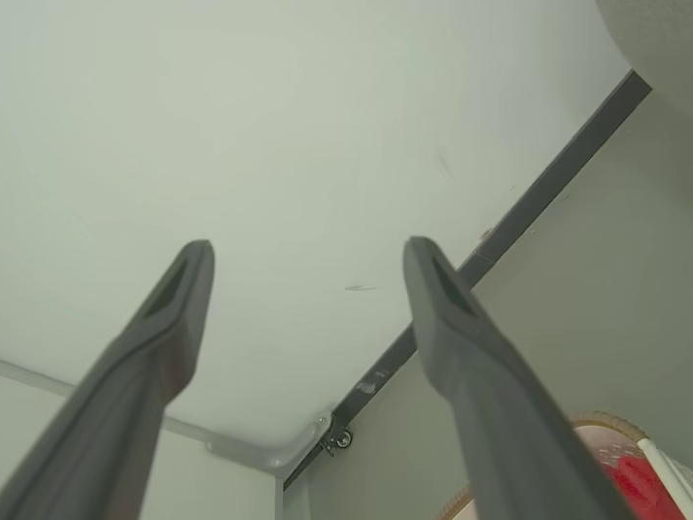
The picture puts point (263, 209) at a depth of 78.1 cm.
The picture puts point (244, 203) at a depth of 77.5 cm.
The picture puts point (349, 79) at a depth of 68.1 cm.
